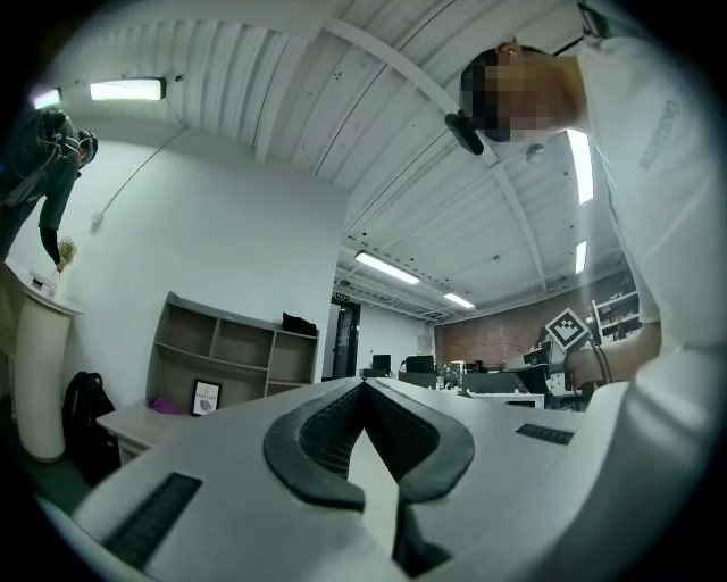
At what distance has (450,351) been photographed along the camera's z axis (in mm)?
4793

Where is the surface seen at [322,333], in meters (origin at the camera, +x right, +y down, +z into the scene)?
(-0.260, 0.300, 1.130)

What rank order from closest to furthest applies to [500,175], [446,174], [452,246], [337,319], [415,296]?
[500,175] < [446,174] < [452,246] < [415,296] < [337,319]

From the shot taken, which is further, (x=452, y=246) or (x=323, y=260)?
(x=452, y=246)

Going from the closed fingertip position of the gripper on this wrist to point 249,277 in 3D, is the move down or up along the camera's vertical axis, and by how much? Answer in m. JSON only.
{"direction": "up", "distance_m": 0.129}

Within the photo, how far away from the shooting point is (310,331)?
101.9 cm

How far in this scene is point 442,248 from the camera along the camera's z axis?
98.27 inches

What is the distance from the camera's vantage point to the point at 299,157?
1389mm

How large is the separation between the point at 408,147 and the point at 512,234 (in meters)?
2.01

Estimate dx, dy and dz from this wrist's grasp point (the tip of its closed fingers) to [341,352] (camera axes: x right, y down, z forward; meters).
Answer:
(-0.495, 1.587, 4.146)

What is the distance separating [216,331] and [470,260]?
3.40 m

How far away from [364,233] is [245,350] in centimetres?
205.4

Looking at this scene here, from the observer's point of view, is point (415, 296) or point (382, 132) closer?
point (382, 132)

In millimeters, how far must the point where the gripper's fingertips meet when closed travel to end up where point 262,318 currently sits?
1036

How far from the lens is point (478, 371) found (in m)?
3.09

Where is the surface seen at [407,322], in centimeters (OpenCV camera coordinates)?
(147.7, 101.7, 518.6)

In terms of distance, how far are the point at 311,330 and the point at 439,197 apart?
1.89 metres

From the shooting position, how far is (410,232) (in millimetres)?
2270

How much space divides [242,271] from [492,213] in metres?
2.67

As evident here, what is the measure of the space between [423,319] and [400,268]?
373.5 centimetres

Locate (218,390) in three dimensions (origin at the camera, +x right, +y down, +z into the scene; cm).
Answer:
(-75.3, 53.7, 67.2)

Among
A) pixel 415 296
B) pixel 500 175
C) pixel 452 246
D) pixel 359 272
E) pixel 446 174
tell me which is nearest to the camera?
pixel 500 175

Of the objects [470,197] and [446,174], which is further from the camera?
[470,197]

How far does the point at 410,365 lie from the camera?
2.75 m

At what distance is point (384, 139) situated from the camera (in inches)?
47.43

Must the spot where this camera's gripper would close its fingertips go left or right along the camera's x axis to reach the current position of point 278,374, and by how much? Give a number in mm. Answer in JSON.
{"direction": "left", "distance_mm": 487}

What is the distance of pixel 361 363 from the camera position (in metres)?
4.00
